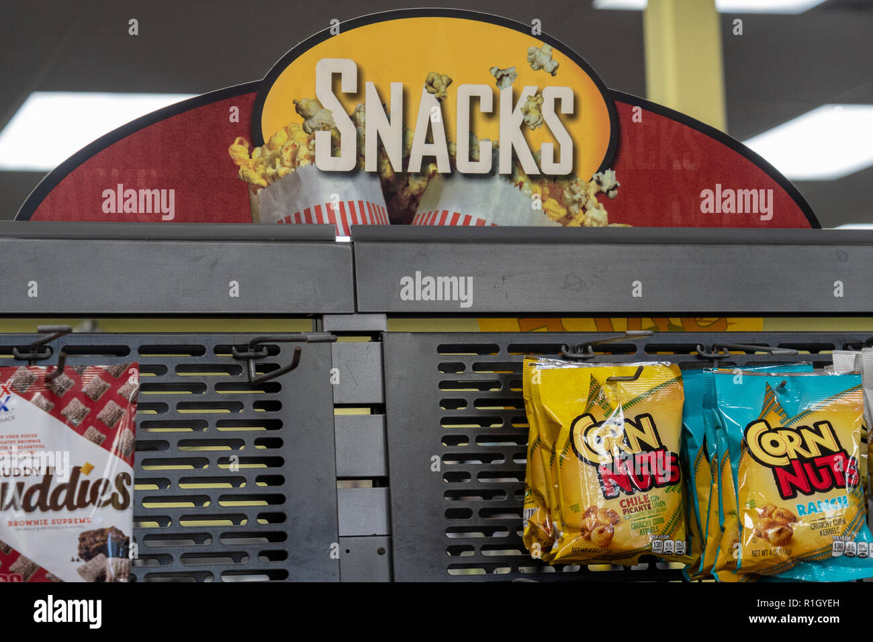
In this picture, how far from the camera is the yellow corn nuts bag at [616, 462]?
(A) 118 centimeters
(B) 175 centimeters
(A)
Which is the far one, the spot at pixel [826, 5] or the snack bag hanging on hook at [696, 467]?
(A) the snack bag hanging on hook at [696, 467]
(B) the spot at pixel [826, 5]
(B)
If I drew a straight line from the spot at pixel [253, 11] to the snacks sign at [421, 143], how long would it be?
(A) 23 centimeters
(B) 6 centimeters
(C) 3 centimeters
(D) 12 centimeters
(A)
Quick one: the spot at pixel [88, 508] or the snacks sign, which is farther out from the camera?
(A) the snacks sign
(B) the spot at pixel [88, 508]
(A)
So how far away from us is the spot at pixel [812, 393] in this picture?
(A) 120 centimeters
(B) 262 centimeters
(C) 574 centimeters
(A)
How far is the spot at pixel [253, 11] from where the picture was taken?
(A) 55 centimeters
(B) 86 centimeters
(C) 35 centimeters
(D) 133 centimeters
(D)
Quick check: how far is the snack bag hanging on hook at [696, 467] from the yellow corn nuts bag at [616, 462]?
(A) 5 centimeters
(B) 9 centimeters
(B)
